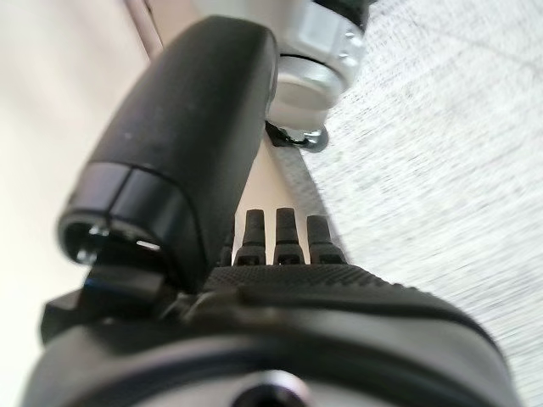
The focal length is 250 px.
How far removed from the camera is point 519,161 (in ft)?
1.637

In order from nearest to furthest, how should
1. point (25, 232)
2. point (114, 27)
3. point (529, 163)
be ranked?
1. point (25, 232)
2. point (114, 27)
3. point (529, 163)

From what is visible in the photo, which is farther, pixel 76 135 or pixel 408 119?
pixel 408 119

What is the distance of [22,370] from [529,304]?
852 mm

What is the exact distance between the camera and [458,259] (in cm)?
55.1

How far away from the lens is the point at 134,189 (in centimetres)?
5.1

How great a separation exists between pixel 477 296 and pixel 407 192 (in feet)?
0.893

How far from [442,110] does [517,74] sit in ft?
0.461

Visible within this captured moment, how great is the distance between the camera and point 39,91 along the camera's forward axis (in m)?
0.238

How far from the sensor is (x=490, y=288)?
0.545m

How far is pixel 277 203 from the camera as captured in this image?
0.418 m

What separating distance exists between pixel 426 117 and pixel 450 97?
5.6 cm

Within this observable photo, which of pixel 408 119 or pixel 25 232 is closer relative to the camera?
pixel 25 232

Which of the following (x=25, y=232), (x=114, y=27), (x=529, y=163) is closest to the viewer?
(x=25, y=232)

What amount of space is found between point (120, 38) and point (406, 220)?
608mm

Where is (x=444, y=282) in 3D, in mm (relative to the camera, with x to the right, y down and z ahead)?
(424, 178, 565)

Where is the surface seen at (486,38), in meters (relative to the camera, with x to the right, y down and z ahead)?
(0.452, -0.313, 0.484)

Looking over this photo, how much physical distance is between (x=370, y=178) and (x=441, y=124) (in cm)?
16.9

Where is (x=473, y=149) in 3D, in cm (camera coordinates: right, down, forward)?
(44.7, -10.5, 51.7)

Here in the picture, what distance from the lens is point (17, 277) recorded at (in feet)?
0.715

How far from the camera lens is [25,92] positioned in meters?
0.234

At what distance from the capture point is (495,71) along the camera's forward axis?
489 mm

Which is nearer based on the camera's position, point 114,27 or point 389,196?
point 114,27
